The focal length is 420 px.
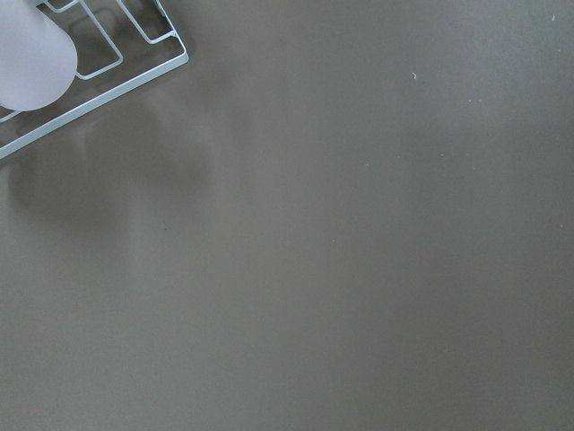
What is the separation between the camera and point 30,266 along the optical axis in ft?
1.266

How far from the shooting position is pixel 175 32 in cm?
40.9

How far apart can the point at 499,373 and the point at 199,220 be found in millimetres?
312

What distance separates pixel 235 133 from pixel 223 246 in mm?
111

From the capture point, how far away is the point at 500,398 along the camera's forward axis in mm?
380

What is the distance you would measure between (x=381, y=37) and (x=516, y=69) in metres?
0.142

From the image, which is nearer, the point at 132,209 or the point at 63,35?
the point at 63,35

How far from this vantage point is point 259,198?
1.313 ft

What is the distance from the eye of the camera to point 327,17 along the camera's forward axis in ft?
1.410

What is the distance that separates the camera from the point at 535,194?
0.408 m

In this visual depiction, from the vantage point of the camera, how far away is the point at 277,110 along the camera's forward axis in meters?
0.414

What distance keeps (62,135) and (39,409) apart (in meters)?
0.252

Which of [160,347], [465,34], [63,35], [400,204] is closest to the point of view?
[63,35]

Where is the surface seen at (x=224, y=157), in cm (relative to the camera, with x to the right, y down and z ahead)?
(-6.1, -5.9, 40.5)

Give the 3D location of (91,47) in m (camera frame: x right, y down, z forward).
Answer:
(-0.197, -0.171, 0.417)

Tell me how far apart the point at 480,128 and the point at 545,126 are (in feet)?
0.222

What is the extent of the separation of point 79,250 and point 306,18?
0.320 meters

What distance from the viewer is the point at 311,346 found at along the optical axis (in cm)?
38.2

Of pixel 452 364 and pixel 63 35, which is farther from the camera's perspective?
pixel 452 364

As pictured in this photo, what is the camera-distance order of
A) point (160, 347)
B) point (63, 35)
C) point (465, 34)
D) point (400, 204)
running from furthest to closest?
point (465, 34) → point (400, 204) → point (160, 347) → point (63, 35)

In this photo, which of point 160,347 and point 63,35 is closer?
point 63,35

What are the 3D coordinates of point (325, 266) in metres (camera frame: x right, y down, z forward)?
(0.035, 0.045, 0.393)

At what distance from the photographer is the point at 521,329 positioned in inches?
15.31
